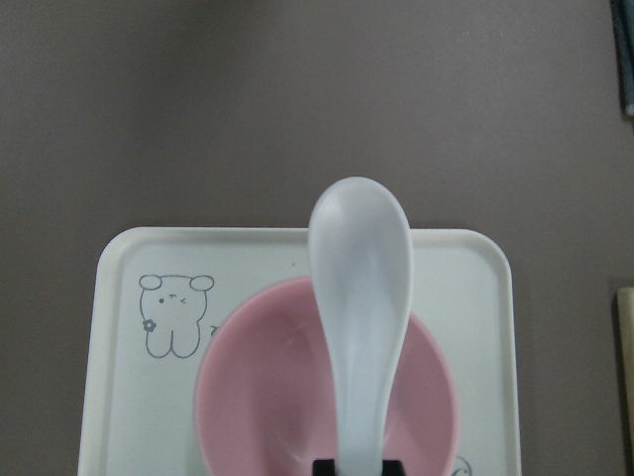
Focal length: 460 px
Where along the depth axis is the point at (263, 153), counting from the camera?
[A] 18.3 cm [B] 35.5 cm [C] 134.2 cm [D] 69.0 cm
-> B
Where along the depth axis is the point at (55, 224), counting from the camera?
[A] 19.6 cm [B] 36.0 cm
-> B
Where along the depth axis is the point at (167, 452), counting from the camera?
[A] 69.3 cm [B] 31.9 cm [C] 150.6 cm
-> B
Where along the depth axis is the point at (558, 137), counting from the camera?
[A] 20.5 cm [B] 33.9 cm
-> B
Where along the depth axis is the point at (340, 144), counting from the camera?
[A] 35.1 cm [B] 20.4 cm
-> A
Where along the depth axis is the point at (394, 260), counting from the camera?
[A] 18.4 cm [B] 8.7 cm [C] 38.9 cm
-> A
